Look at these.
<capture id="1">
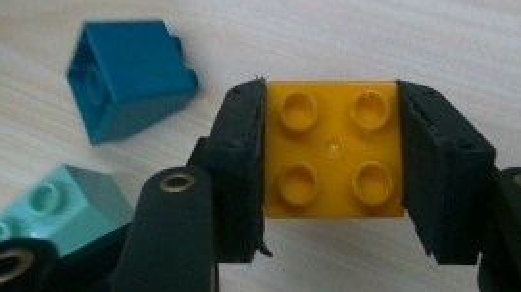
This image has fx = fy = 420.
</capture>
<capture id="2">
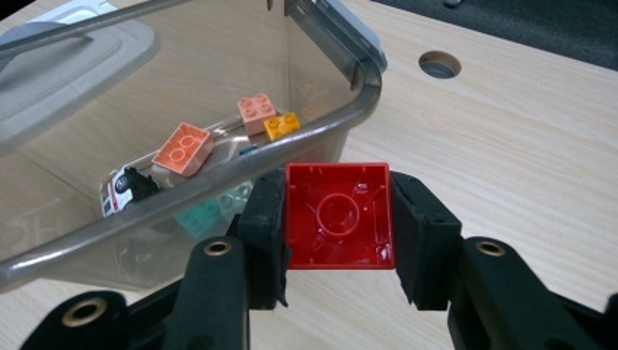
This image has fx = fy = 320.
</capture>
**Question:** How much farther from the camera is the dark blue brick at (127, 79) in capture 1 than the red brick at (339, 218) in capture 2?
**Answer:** 3.5 cm.

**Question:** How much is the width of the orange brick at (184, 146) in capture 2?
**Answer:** 3.9 cm.

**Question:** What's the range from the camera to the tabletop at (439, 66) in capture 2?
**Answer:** 39.2 cm.

